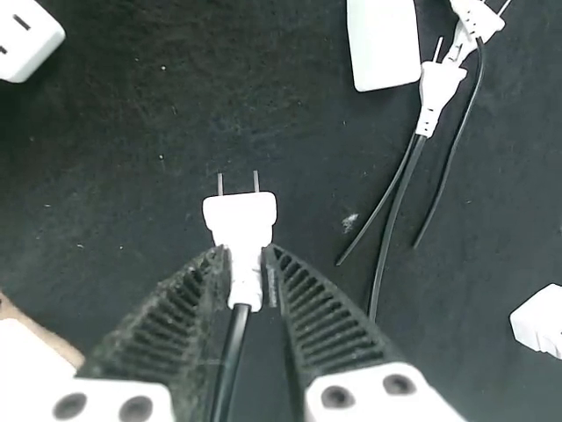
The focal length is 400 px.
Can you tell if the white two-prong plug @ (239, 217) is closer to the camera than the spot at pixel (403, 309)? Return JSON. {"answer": true}
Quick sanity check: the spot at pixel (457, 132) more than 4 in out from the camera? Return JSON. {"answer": true}
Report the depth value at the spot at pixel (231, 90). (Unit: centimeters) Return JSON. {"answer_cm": 19.2}
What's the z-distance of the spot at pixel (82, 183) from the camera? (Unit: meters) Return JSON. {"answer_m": 0.178}
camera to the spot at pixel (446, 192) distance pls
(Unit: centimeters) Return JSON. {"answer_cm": 25.2}
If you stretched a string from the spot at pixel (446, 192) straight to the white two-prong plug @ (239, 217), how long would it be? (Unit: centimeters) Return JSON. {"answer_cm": 16.5}
